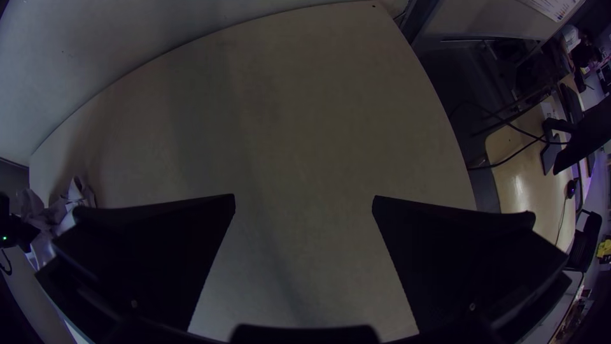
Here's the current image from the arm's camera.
Q: camera to the point at column 467, row 88 distance pls
(Unit: cm) Answer in a sentence.
A: I'd estimate 131.2 centimetres.
Q: camera to the point at column 452, row 190 distance pls
(Unit: cm) Tell me briefly.
A: Close to 27.6 centimetres.
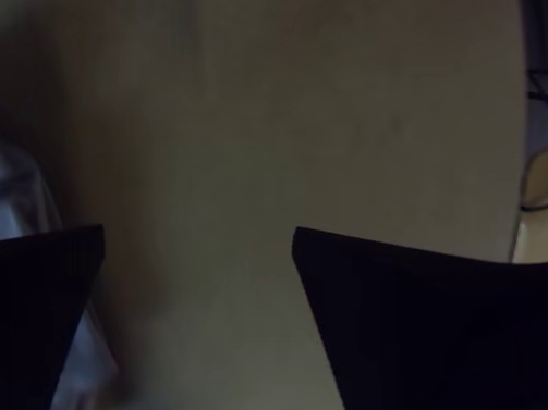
Q: camera to the point at column 272, row 148 distance pls
(Unit: cm) Answer in a sentence.
A: I'd estimate 18.0 centimetres.
Q: camera to the point at column 196, row 182 distance pls
(Unit: cm) Tell me briefly.
A: Close to 17.3 centimetres.
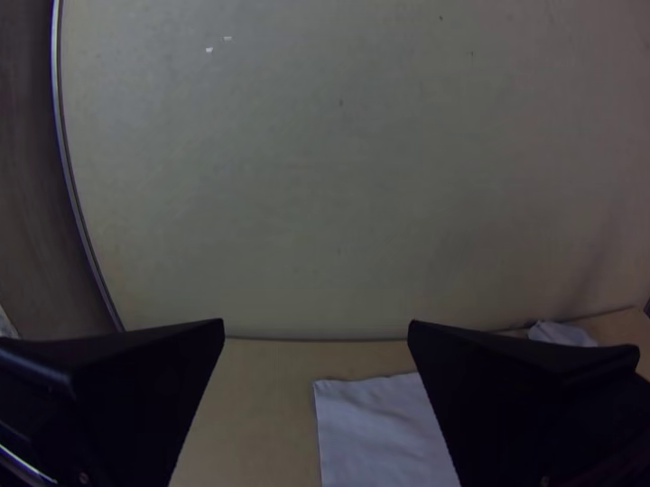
Q: camera to the point at column 175, row 443 distance pls
(Unit: cm) Answer in a sentence.
A: I'd estimate 6.4 centimetres.
Q: camera to the point at column 337, row 131 distance pls
(Unit: cm) Tell me briefly.
A: Close to 42.8 centimetres.
